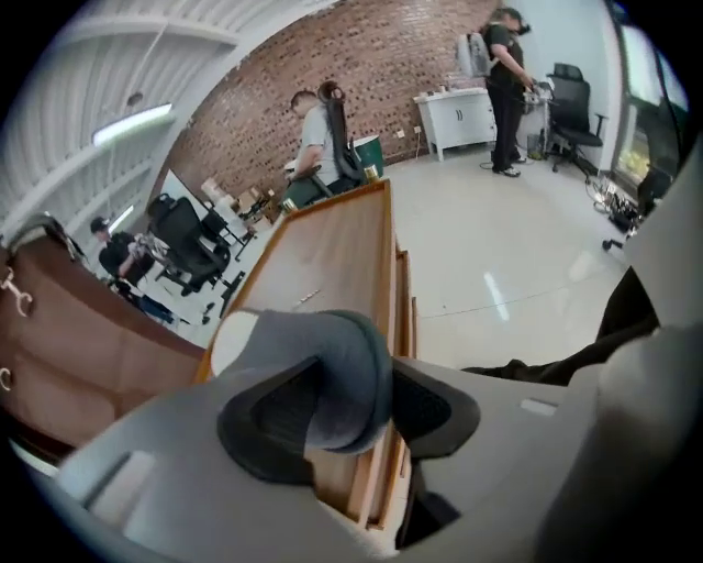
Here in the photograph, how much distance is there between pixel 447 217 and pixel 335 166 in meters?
0.918

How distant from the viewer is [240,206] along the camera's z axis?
246.6 centimetres

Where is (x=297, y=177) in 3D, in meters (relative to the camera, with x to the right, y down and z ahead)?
(-0.423, -0.783, 1.124)

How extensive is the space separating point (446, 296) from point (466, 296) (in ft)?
0.329

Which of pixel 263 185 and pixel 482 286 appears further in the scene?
pixel 263 185

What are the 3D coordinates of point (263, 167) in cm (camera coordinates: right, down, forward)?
(-152.0, -190.6, 231.4)

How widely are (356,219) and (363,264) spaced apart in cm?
10.7

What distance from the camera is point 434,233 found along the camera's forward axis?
1.058 meters

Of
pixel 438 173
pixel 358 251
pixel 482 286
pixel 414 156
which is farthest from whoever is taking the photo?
pixel 414 156

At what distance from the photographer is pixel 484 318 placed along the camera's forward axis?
63.5 centimetres

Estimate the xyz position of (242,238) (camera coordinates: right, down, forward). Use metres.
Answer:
(-2.259, -0.849, 2.993)

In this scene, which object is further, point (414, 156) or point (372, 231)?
point (414, 156)

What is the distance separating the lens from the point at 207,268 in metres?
1.157

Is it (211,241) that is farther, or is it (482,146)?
(482,146)

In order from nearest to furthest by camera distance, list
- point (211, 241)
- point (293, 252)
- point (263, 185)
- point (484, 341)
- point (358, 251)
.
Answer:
point (358, 251) → point (293, 252) → point (484, 341) → point (211, 241) → point (263, 185)

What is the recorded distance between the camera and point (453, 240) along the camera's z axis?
962mm

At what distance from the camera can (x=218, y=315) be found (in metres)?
1.713

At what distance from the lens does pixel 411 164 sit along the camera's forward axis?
1956 mm

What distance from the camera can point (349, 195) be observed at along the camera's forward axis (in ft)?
1.091

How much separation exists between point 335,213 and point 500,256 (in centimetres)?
98.4

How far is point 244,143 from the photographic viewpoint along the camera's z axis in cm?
194.8

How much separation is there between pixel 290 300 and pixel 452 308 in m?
0.770

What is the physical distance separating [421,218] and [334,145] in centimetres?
84.0
